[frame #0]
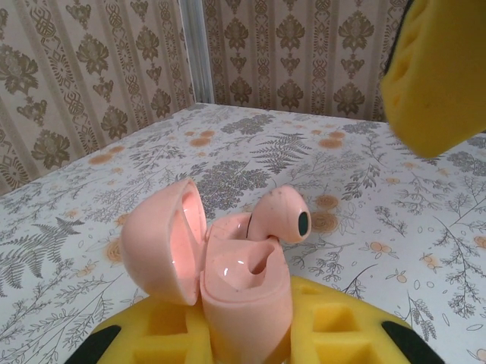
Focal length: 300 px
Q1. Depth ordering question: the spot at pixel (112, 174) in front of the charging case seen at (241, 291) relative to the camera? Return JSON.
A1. {"answer": false}

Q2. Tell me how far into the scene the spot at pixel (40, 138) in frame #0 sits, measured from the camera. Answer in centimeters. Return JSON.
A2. {"answer_cm": 51.2}

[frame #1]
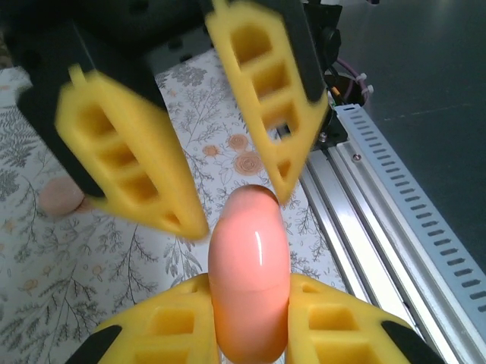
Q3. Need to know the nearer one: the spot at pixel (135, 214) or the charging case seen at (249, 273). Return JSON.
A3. {"answer": "charging case seen at (249, 273)"}

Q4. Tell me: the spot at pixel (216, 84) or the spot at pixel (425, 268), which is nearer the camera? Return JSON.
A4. {"answer": "spot at pixel (425, 268)"}

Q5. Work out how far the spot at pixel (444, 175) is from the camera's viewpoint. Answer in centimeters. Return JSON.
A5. {"answer_cm": 35.3}

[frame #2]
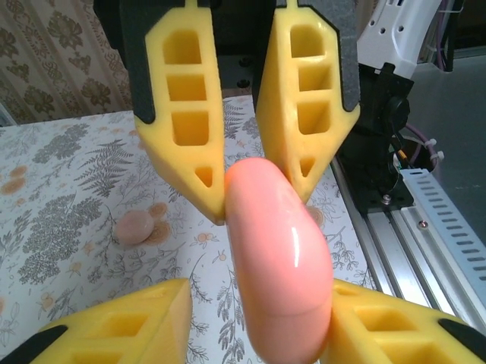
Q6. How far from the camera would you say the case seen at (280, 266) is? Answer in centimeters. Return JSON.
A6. {"answer_cm": 6.1}

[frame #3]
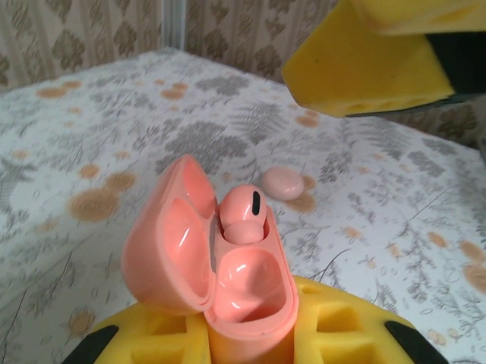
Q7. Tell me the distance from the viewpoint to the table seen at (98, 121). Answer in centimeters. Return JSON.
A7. {"answer_cm": 40.9}

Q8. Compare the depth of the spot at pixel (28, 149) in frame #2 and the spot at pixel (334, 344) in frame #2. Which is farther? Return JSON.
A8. {"answer": "spot at pixel (28, 149) in frame #2"}

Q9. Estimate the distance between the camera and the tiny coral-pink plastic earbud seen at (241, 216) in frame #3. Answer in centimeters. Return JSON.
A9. {"answer_cm": 8.8}

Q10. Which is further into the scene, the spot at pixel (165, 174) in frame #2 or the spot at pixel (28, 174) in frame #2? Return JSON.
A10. {"answer": "spot at pixel (28, 174) in frame #2"}

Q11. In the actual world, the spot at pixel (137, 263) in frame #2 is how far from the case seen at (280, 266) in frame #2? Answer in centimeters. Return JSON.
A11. {"answer_cm": 34.5}

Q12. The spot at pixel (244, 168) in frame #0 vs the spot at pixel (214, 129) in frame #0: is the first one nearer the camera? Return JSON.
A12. {"answer": true}

